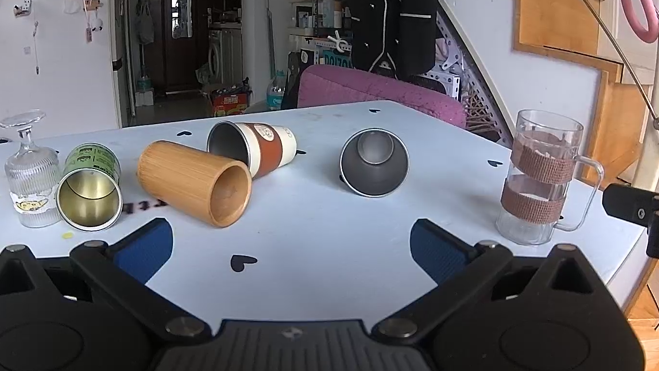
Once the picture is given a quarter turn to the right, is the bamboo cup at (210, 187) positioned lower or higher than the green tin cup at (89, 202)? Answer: lower
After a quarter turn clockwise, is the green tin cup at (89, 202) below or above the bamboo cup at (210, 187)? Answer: above
